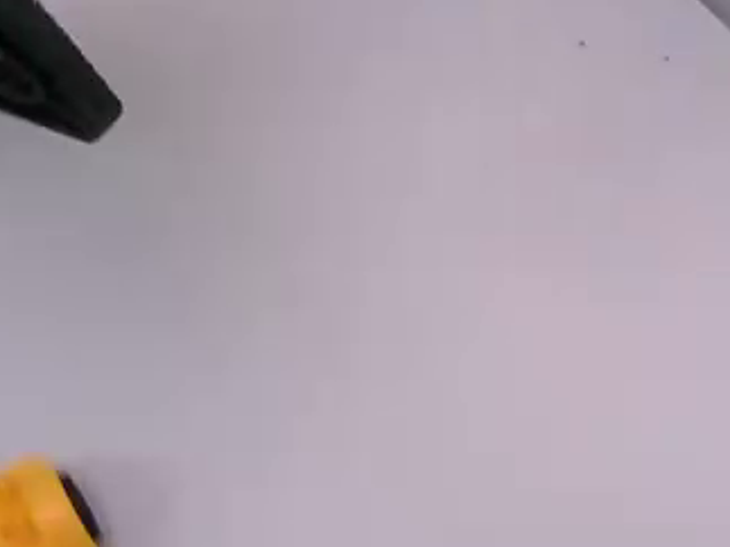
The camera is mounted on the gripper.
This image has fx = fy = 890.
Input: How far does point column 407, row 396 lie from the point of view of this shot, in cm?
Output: Roughly 36.2 centimetres.
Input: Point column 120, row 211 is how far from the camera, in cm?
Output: About 40.2 centimetres.
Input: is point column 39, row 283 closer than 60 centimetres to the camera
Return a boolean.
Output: True
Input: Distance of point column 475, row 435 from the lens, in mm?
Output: I'd estimate 354 millimetres.
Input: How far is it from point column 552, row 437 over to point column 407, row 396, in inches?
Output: The distance is about 2.4 inches.
